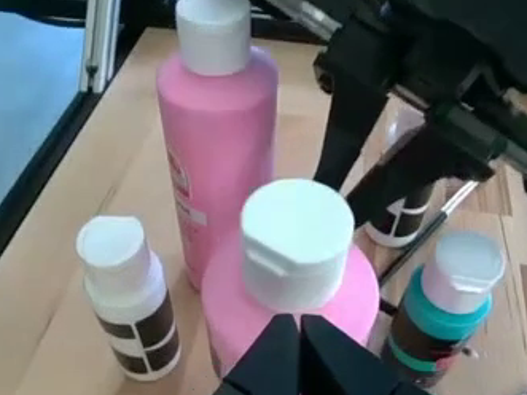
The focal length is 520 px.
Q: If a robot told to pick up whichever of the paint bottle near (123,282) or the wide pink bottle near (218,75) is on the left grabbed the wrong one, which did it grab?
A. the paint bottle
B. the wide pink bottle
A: B. the wide pink bottle
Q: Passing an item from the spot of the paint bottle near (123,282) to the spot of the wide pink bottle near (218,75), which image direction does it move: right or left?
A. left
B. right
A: B. right
